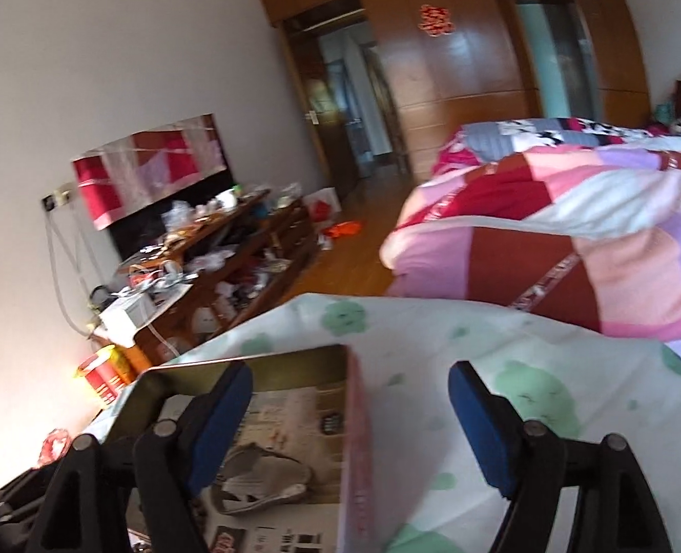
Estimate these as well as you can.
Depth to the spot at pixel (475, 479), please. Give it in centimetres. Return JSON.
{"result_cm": 13}
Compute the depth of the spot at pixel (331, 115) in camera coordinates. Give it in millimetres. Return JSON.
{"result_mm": 3213}
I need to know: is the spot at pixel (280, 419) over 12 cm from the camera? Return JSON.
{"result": true}
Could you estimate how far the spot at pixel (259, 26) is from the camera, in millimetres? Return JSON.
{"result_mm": 2210}
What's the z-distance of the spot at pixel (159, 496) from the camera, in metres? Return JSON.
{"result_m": 0.05}
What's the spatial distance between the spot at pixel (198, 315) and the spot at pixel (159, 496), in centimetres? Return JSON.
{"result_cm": 131}
